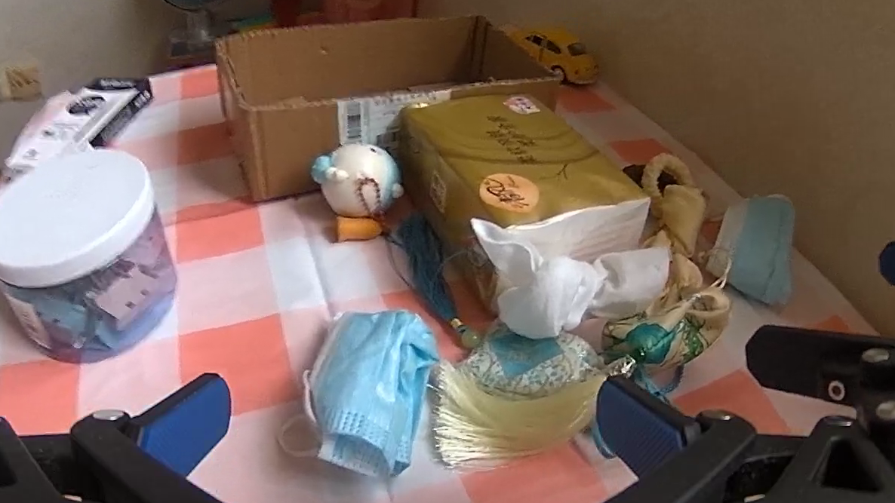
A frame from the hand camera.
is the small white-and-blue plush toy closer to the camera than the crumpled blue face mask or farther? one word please farther
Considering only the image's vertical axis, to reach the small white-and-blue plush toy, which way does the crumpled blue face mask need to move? up
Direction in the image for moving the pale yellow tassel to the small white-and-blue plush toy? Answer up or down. up
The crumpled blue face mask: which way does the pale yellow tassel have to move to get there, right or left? left
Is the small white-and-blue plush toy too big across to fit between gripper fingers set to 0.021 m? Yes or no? yes
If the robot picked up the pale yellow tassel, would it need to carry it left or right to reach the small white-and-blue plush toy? left
